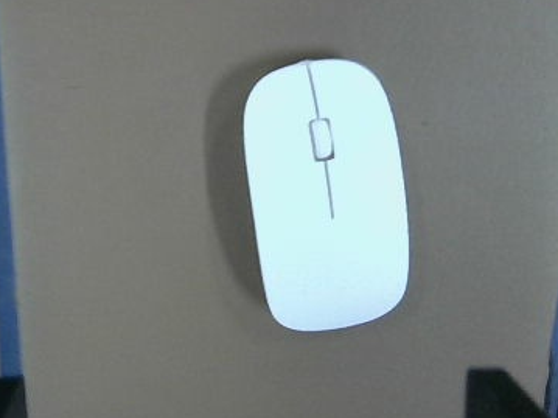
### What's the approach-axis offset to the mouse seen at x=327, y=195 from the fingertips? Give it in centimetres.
Around 12.3 cm.

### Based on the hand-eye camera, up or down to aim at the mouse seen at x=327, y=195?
Up.

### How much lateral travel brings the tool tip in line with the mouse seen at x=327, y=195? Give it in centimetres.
Right: 4.2 cm.

